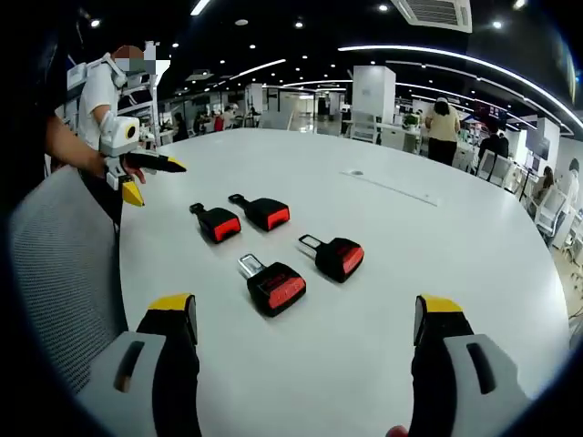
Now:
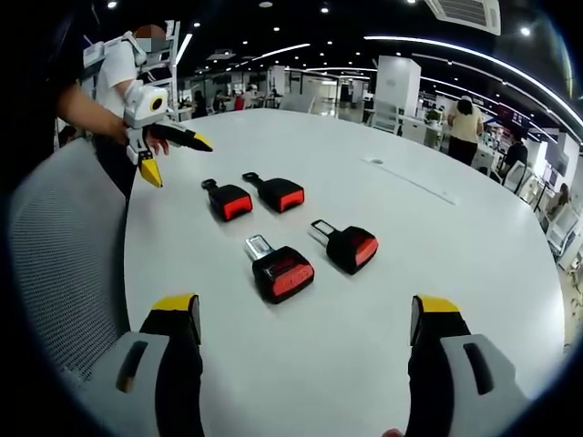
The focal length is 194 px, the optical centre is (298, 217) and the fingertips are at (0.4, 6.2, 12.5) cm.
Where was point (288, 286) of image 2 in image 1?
[283, 299]
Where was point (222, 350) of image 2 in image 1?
[222, 361]
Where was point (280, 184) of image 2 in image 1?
[265, 203]
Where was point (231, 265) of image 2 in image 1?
[226, 284]
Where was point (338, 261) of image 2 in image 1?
[327, 272]
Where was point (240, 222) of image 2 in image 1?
[231, 243]
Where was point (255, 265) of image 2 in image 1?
[249, 282]
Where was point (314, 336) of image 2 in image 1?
[312, 344]
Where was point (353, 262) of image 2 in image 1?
[342, 271]
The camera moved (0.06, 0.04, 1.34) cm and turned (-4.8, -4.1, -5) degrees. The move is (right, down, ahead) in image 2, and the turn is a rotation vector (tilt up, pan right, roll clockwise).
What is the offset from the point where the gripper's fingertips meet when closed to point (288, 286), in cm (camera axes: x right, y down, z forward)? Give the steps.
Same point in image 1: (283, 299)
Lens distortion: small
Without the rotation = (283, 299) rotated by (4.8, 4.1, 5) degrees = (291, 279)
Disparity in y = 279 − 286 = -7 px, too small to triangulate
Estimated depth ≈ 17.6 cm
Right of the camera ≈ -1.0 cm
Down from the camera ≈ 6.6 cm
Offset = (right, down, depth) − fingertips = (-1.0, 6.6, 17.6) − (0.4, 6.2, 12.5) = (-1.4, 0.4, 5.1) cm
Is that point where the fingertips would close? no
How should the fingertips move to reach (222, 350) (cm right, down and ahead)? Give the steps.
Same point in image 1: (222, 361)
Lens distortion: too large to triangulate
Estimated depth ≈ 13.4 cm
Right of the camera ≈ -6.8 cm
Down from the camera ≈ 11.9 cm
Offset = (right, down, depth) − fingertips = (-6.8, 11.9, 13.4) − (0.4, 6.2, 12.5) = (-7.2, 5.7, 0.9) cm
Is that point where the fingertips would close? no
